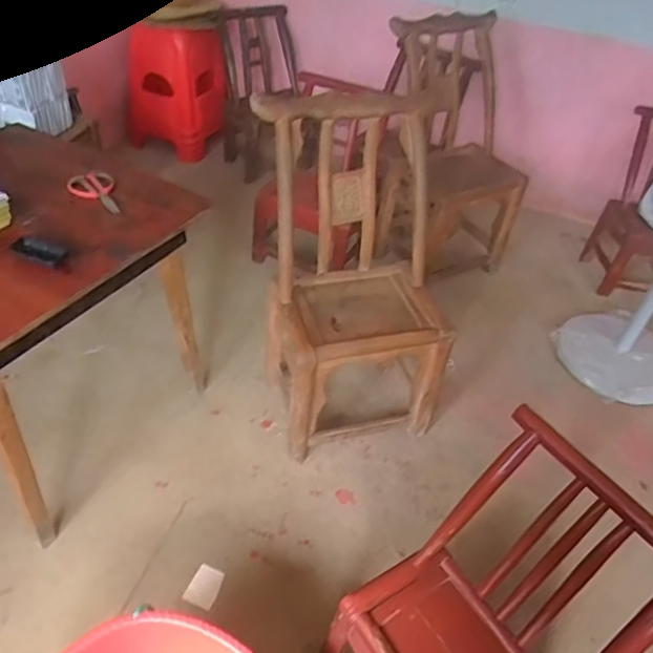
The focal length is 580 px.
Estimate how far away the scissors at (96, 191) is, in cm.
134.0
